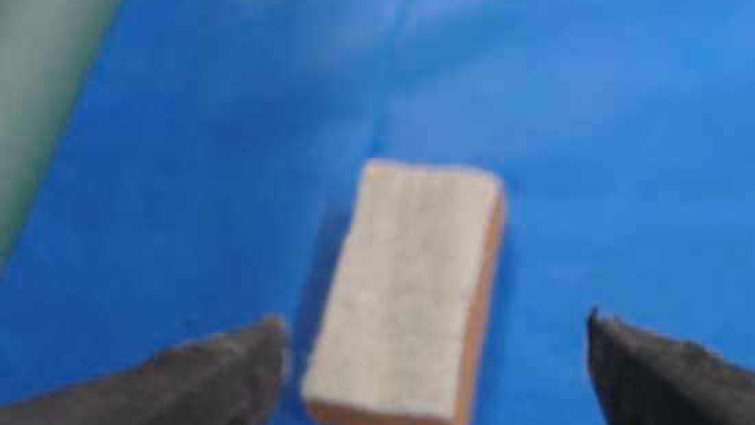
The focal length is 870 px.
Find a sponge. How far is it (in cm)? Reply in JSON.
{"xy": [404, 318], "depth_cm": 31.1}
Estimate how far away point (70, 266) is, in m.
0.39
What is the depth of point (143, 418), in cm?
10.7
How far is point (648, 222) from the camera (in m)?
0.35
